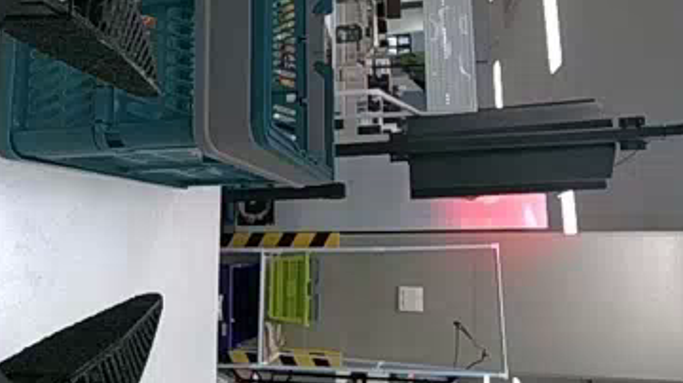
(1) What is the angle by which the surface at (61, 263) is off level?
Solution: 0°
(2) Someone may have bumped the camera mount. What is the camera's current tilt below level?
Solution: 9°
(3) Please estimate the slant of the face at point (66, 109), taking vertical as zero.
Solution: 3°
